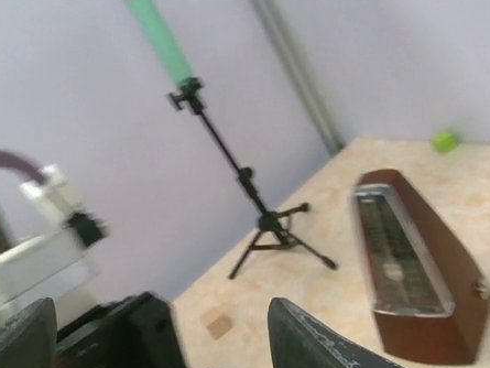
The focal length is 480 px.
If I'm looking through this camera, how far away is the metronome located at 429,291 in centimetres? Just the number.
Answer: 45
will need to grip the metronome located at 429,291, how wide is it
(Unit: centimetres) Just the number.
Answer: 10
